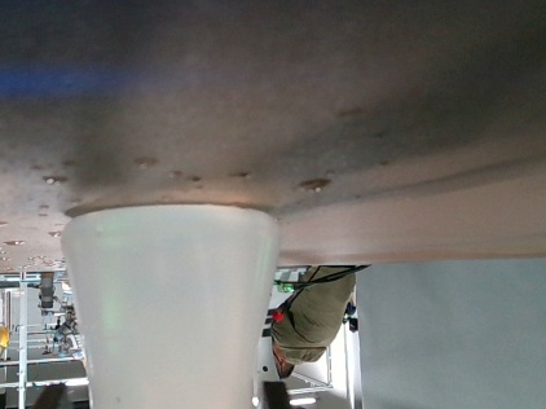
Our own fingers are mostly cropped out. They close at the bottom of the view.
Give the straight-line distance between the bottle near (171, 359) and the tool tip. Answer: 3.8 centimeters.
